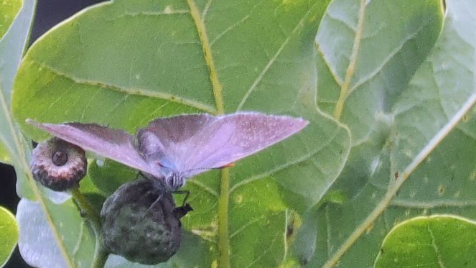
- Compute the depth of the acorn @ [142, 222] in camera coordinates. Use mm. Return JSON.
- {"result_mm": 143}
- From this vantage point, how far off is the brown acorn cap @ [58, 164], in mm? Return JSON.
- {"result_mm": 143}
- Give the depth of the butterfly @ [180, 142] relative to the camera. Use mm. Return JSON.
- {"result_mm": 142}
